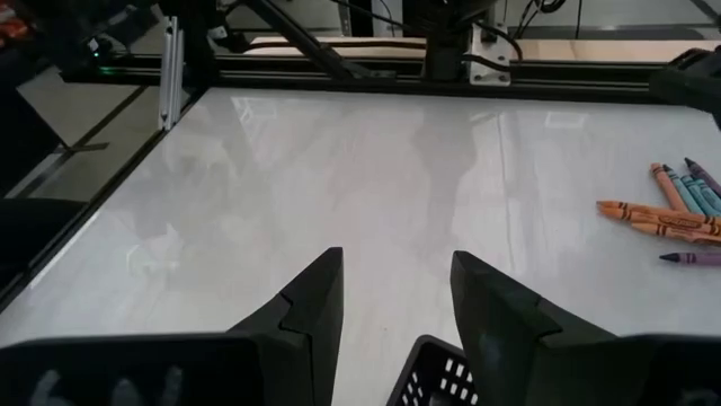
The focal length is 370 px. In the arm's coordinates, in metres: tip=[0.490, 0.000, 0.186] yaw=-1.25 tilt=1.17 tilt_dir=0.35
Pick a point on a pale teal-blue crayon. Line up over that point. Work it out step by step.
Pale teal-blue crayon: at (690, 202)
Spot straight below the gripper: below the image
Error right in the image ≈ 0.280 m
Error up in the image ≈ 0.177 m
Image right, in the arm's axes = (cos(yaw), sin(yaw)) = (cos(-1.25), sin(-1.25)) = (0.315, -0.949)
Image up, in the arm's axes = (-sin(yaw), cos(yaw)) = (0.949, 0.315)
Move = error right × image right + error up × image up = 0.280 × (0.315, -0.949) + 0.177 × (0.949, 0.315) = (0.256, -0.210) m
Target = tip + move = (0.490, 0.000) + (0.256, -0.210) = (0.746, -0.210) m
Length of the move = √(0.256² + (-0.210)²) = 0.331 m
Already lined up (within 0.02 m)? 0.331 ≥ 0.02, so no
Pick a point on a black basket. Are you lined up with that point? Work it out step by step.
Black basket: at (434, 379)
Spot straight below the gripper: below the image
Error right in the image ≈ 0.026 m
Error up in the image ≈ 0.029 m
Image right, in the arm's axes = (cos(yaw), sin(yaw)) = (cos(-1.25), sin(-1.25)) = (0.315, -0.949)
Image up, in the arm's axes = (-sin(yaw), cos(yaw)) = (0.949, 0.315)
Move = error right × image right + error up × image up = 0.026 × (0.315, -0.949) + 0.029 × (0.949, 0.315) = (0.036, -0.016) m
Target = tip + move = (0.490, 0.000) + (0.036, -0.016) = (0.526, -0.016) m
Length of the move = √(0.036² + (-0.016)²) = 0.039 m
Lined up (within 0.02 m)? 0.039 ≥ 0.02, so no
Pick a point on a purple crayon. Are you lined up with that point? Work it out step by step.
Purple crayon: at (702, 258)
Spot straight below the gripper: below the image
Error right in the image ≈ 0.258 m
Error up in the image ≈ 0.120 m
Image right, in the arm's axes = (cos(yaw), sin(yaw)) = (cos(-1.25), sin(-1.25)) = (0.315, -0.949)
Image up, in the arm's axes = (-sin(yaw), cos(yaw)) = (0.949, 0.315)
Move = error right × image right + error up × image up = 0.258 × (0.315, -0.949) + 0.120 × (0.949, 0.315) = (0.195, -0.207) m
Target = tip + move = (0.490, 0.000) + (0.195, -0.207) = (0.685, -0.207) m
Length of the move = √(0.195² + (-0.207)²) = 0.284 m
Lined up (within 0.02 m)? 0.284 ≥ 0.02, so no
